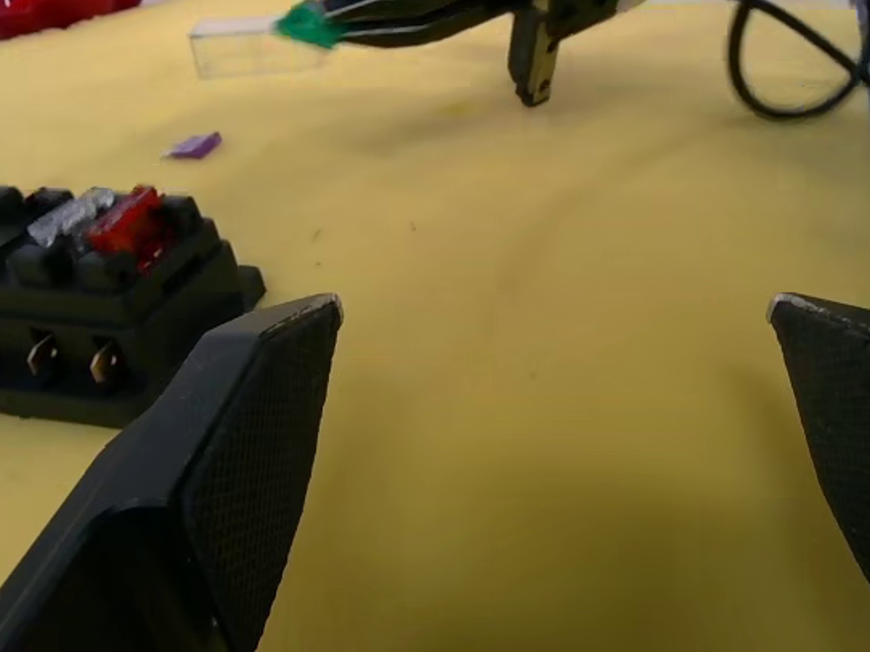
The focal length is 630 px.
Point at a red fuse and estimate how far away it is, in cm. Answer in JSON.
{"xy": [130, 227], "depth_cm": 13.0}
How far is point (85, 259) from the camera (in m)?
0.122
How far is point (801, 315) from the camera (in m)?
0.095
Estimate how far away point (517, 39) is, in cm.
24.1
